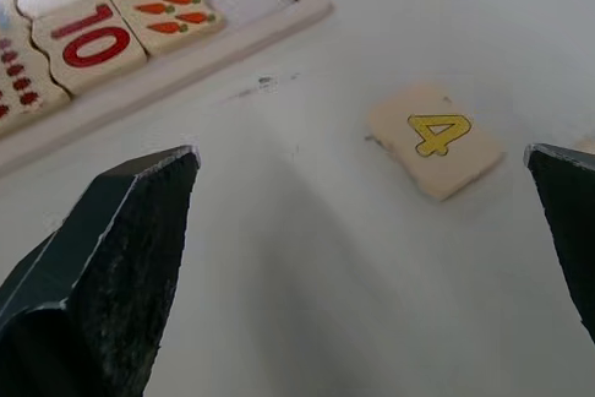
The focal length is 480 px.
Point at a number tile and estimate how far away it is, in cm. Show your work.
Location: (435, 140)
Edges: (396, 96), (471, 180)
Size in the image = √((471 − 396)² + (180 − 96)²) = 113 px
Real size ≈ 3.5 cm
Distance from the camera = focal length × real size ÷ size in the image = 480 × 3.5 ÷ 113 = 14.9 cm
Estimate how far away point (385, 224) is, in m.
0.129
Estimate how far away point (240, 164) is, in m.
0.138
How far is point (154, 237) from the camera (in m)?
0.077
